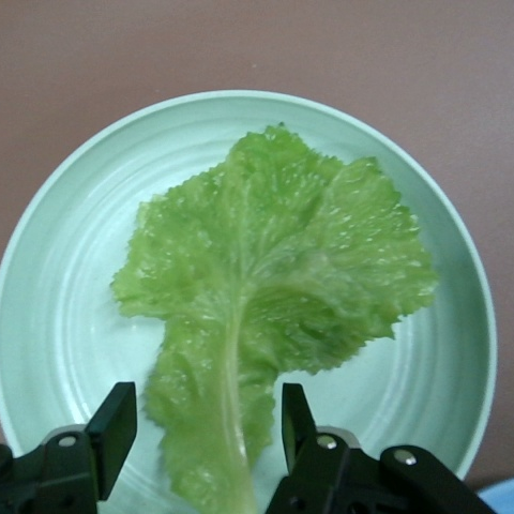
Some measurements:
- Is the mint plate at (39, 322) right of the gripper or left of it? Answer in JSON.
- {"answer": "left"}
